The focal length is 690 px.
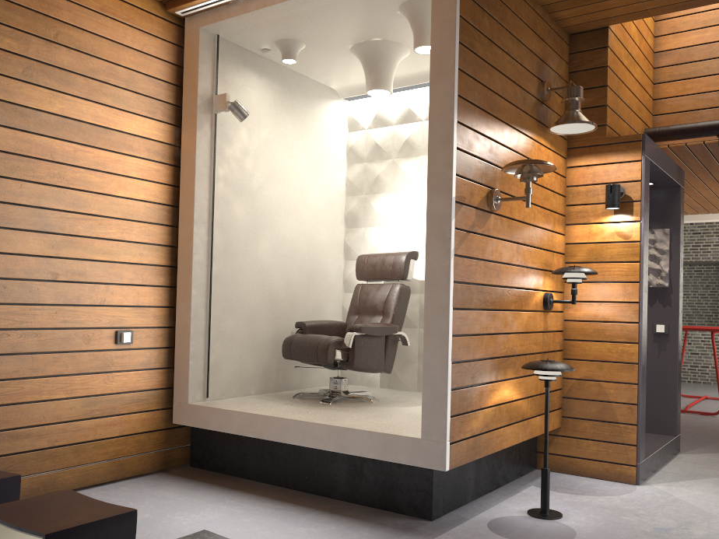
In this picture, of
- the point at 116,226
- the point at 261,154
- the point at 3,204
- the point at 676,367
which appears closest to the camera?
the point at 3,204

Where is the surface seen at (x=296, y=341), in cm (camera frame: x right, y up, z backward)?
(-44, -50, -478)

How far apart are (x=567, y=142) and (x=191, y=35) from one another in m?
2.66

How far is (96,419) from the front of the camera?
4071 millimetres

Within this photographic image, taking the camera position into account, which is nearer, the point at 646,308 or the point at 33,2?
the point at 33,2

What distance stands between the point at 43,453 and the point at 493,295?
2651mm

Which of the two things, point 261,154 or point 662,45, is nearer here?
point 261,154

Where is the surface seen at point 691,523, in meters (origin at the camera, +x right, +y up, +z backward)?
(1.79, -1.37, -3.68)

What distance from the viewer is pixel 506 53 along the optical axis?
402cm

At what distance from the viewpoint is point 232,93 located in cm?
479

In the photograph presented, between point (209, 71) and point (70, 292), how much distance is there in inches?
68.0

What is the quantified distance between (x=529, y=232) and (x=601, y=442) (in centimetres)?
154

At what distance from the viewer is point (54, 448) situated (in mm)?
3848

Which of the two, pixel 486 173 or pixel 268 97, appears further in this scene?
pixel 268 97

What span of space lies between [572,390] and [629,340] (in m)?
0.52

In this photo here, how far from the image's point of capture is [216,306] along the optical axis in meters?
4.64

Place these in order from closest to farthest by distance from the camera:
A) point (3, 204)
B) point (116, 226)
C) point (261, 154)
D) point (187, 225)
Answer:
point (3, 204)
point (116, 226)
point (187, 225)
point (261, 154)

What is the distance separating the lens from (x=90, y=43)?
4090mm

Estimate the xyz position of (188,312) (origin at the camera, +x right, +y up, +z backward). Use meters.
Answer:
(-1.11, -0.28, -4.46)

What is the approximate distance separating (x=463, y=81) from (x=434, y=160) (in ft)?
1.43

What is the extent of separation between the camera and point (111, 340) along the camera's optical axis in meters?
4.17

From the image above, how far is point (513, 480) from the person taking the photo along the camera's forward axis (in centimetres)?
449

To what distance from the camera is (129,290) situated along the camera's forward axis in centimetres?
428
